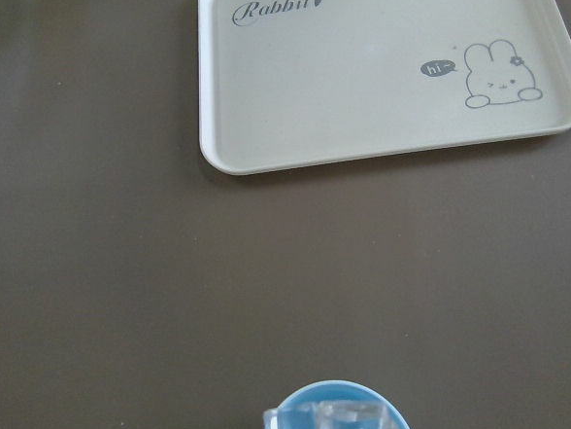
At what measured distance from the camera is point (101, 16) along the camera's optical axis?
17.75 inches

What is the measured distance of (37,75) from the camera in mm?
436

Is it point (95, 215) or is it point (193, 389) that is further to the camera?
point (95, 215)

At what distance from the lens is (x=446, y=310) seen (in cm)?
30.9

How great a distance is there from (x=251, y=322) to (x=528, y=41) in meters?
0.322

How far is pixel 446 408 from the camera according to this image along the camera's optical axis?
0.288m

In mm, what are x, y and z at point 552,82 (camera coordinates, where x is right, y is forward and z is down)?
(214, 355, -106)

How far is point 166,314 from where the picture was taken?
33.5 centimetres

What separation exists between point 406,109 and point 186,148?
0.610 feet

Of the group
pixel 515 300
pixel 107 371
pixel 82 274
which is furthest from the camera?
pixel 82 274

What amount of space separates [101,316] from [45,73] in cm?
24.9

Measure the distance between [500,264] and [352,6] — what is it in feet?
0.857

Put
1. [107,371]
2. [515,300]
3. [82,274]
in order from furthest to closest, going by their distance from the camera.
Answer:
[82,274] → [107,371] → [515,300]

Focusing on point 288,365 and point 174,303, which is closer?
point 288,365

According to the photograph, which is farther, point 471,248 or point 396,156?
point 396,156

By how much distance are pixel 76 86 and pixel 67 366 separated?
0.825 feet

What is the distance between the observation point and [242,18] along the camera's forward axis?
16.62 inches

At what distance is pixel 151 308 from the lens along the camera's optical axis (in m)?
0.339

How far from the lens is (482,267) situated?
31.5 cm

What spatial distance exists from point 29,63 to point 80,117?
0.304 ft

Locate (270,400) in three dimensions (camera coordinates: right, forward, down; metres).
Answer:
(-0.010, 0.305, 0.126)

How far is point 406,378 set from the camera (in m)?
0.297

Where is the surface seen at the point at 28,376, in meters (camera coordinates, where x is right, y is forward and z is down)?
(-0.189, 0.334, 0.120)
